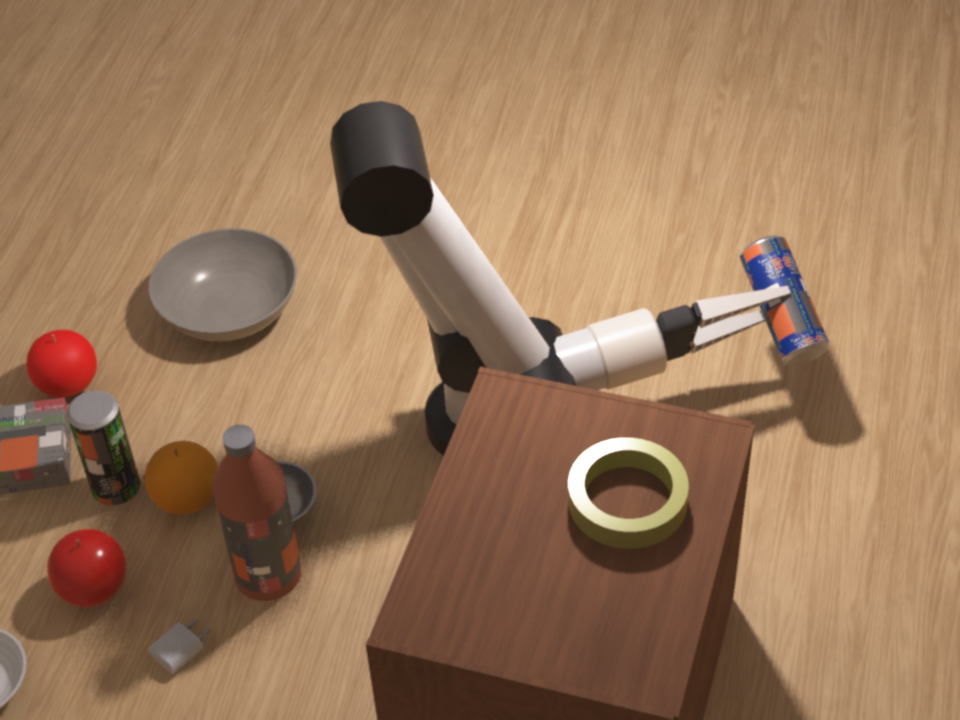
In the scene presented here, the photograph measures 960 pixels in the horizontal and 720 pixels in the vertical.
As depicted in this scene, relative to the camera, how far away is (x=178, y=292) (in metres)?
2.047

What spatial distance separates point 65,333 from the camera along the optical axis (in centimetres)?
193.4

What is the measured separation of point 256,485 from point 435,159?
2.319ft

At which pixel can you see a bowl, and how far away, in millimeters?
(223, 284), 2070 millimeters

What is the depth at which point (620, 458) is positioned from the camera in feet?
4.943

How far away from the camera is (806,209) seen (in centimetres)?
212.8

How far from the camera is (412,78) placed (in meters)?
2.335

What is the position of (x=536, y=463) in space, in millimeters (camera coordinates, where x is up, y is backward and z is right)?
(-91, -1522, 50)

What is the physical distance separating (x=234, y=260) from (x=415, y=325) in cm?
24.2

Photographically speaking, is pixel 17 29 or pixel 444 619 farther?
pixel 17 29

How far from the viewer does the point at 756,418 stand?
1.901 m

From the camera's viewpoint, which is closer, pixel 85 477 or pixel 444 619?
pixel 444 619

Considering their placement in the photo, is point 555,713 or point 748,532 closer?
point 555,713

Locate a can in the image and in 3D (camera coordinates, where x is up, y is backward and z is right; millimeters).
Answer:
[104,447], at (-90, -1778, -388)

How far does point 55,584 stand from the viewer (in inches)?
67.90

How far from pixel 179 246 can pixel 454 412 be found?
1.411ft

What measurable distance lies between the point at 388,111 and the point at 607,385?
389 mm

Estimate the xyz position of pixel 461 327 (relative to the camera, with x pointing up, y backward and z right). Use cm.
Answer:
(3.2, -172.0, -1.8)

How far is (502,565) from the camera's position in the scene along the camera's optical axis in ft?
4.753
